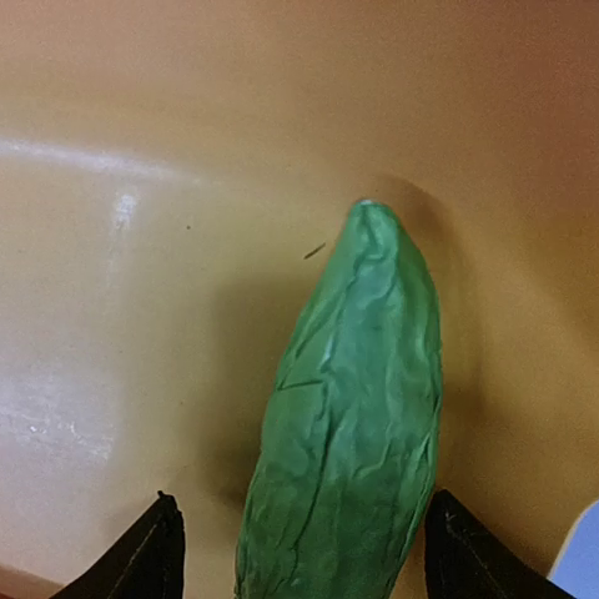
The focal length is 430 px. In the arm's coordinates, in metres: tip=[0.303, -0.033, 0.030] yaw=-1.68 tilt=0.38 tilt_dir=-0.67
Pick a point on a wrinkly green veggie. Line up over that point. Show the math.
Wrinkly green veggie: pixel (343, 474)
Where the gripper would land: (303, 514)
Gap right in the image: about 0.004 m
Gap up in the image: about 0.022 m
Image right, in the arm's axes = (cos(yaw), sin(yaw)) = (cos(-1.68), sin(-1.68)) = (-0.109, -0.994)
Image up, in the arm's axes = (-sin(yaw), cos(yaw)) = (0.994, -0.109)
Move = gap right * image right + gap up * image up = 0.004 * (-0.109, -0.994) + 0.022 * (0.994, -0.109) = (0.021, -0.006) m
New position = tip + move = (0.303, -0.033) + (0.021, -0.006) = (0.324, -0.039) m
Length of the move = sqrt(0.021^2 + (-0.006)^2) = 0.022 m
Lined up before moving (within 0.02 m)? 0.022 >= 0.02, so no
